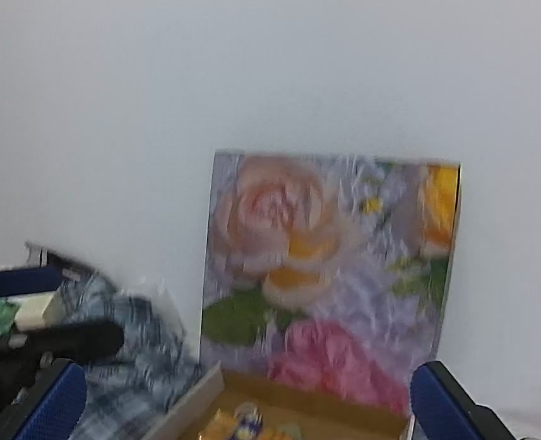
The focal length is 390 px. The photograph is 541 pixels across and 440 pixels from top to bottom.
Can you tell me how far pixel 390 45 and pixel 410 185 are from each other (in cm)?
15.4

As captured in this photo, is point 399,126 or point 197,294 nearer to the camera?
point 399,126

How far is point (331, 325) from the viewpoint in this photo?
1.352 feet

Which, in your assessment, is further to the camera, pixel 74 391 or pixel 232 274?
pixel 232 274

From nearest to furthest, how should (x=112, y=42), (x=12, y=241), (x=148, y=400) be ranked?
(x=148, y=400) < (x=112, y=42) < (x=12, y=241)

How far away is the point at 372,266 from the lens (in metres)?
0.390

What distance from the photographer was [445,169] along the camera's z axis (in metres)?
0.350

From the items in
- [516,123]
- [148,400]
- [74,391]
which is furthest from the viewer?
[148,400]

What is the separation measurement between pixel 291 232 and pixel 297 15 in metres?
0.258

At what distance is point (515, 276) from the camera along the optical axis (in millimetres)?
365

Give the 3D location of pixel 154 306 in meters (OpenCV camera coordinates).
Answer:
(-0.175, 0.130, 0.557)

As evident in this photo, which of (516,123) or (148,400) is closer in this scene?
(516,123)

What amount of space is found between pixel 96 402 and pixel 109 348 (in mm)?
333

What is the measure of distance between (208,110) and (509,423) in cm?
56.9

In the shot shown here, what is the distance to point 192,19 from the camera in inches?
18.90

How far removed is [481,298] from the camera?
0.388 metres

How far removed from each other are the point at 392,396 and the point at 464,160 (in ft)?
0.859

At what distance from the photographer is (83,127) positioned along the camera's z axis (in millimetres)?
630

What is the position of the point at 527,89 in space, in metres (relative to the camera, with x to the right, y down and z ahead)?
(0.264, -0.138, 0.319)

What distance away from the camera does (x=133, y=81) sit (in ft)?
1.810

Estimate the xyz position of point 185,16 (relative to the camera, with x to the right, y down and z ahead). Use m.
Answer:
(-0.114, -0.288, 0.483)

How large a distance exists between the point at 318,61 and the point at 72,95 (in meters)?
0.469

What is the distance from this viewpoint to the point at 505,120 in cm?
33.9
